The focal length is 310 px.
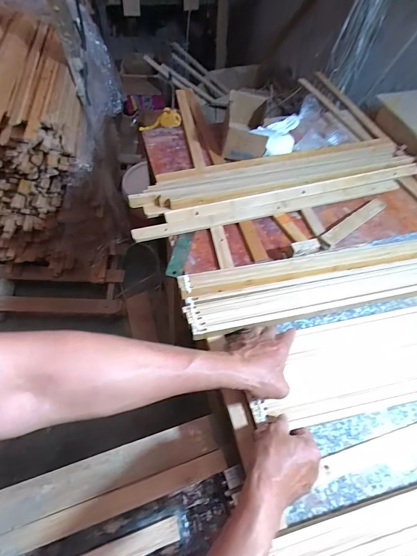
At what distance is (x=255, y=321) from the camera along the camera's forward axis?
530 millimetres

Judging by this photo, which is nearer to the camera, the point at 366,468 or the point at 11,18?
the point at 366,468

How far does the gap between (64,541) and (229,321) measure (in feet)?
1.367

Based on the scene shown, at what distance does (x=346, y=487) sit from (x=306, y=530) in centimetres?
10.0

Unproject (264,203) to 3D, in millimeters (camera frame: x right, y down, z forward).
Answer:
(133, -176, 726)

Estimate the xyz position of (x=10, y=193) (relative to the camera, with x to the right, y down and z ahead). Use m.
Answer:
(-0.733, -0.312, 1.130)

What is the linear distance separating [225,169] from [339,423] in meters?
0.606

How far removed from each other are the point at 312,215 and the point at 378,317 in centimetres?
27.8

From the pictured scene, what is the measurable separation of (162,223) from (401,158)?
2.227 feet

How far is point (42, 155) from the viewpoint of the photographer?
38.78 inches

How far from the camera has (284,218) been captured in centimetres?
73.3

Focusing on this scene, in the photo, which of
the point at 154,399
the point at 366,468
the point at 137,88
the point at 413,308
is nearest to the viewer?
the point at 154,399

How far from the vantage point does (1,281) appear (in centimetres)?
143.6

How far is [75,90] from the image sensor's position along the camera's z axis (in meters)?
1.029

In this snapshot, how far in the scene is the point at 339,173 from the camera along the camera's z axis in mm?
789

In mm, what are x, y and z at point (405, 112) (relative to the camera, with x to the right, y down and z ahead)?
(574, -482, 888)

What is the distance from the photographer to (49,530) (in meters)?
0.451

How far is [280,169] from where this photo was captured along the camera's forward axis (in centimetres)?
78.1

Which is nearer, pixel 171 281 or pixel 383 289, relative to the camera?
pixel 383 289

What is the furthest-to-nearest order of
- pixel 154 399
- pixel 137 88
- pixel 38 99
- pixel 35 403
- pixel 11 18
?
pixel 137 88
pixel 11 18
pixel 38 99
pixel 154 399
pixel 35 403

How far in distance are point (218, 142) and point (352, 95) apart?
2.619ft

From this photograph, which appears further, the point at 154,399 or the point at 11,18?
the point at 11,18

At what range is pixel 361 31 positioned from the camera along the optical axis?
107.6 centimetres
